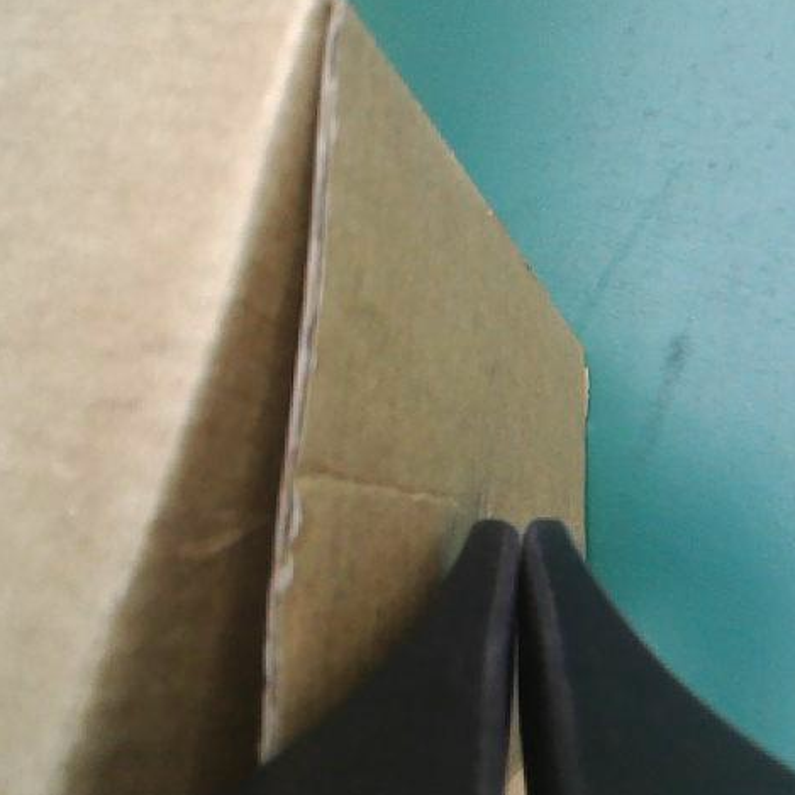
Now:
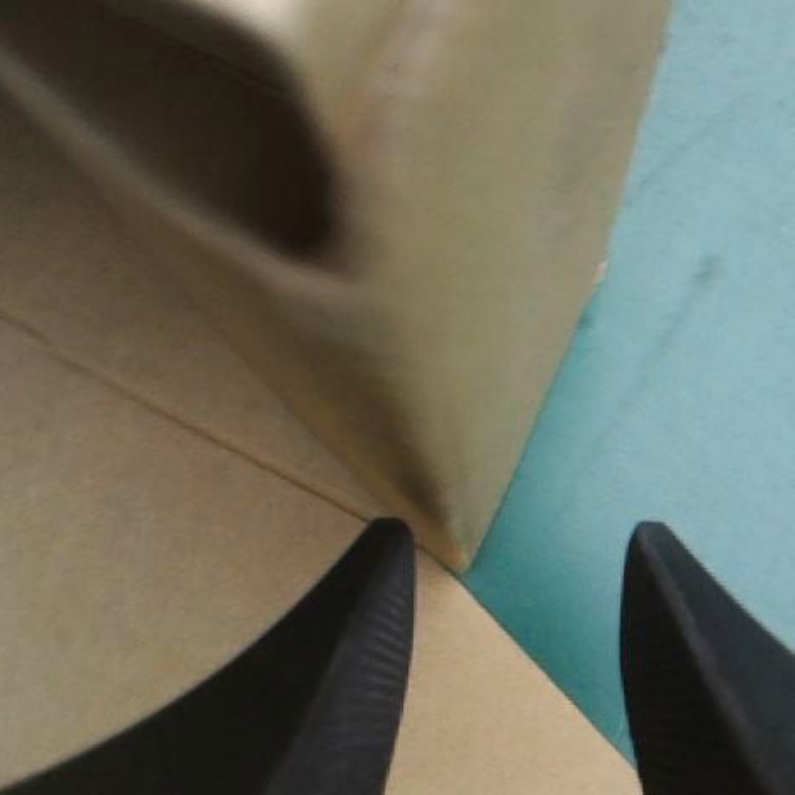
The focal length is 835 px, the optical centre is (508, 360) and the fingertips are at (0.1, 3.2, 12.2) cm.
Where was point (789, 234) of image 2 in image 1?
[745, 294]
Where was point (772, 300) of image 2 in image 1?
[742, 364]
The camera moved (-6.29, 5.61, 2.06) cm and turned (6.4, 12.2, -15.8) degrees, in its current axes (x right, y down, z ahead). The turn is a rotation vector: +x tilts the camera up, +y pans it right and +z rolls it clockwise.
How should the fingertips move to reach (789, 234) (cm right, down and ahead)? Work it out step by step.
In image 1: (745, 294)
Lens distortion: small
Without the rotation = (745, 294) rotated by (-6.4, -12.2, 15.8) degrees = (559, 428)
Parallax in x = 559 − 789 = -230 px
Pixels from centre = 559 − 508 = 51 px
Depth = (focal length × move right − pixels from centre × move ahead) ÷ parallax = (835 × (-6.29) − 51 × 2.06) ÷ (-230) = (-5252.15 − 105.06) ÷ (-230) = -5357.21 ÷ (-230) = 23.3 cm
Right of the camera = (x − centre x) × depth ÷ focal length = (789 − 508) × 23.3 ÷ 835 = 7.8 cm
Down from the camera = (y − centre y) × depth ÷ focal length = (234 − 360) × 23.3 ÷ 835 = -3.5 cm
Offset = (right, down, depth) − fingertips = (7.8, -3.5, 23.3) − (0.1, 3.2, 12.2) = (7.7, -6.7, 11.1) cm
Would the fingertips close on that exact spot? no
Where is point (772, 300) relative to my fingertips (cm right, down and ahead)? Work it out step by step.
In image 1: (742, 364)
Lens distortion: small
Without the rotation = (742, 364) rotated by (-6.4, -12.2, 15.8) degrees = (540, 493)
Parallax in x = 540 − 772 = -232 px
Pixels from centre = 540 − 508 = 32 px
Depth = (focal length × move right − pixels from centre × move ahead) ÷ parallax = (835 × (-6.29) − 32 × 2.06) ÷ (-232) = (-5252.15 − 65.92) ÷ (-232) = -5318.07 ÷ (-232) = 22.9 cm
Right of the camera = (x − centre x) × depth ÷ focal length = (772 − 508) × 22.9 ÷ 835 = 7.2 cm
Down from the camera = (y − centre y) × depth ÷ focal length = (300 − 360) × 22.9 ÷ 835 = -1.6 cm
Offset = (right, down, depth) − fingertips = (7.2, -1.6, 22.9) − (0.1, 3.2, 12.2) = (7.1, -4.8, 10.7) cm
Would the fingertips close on that exact spot? no
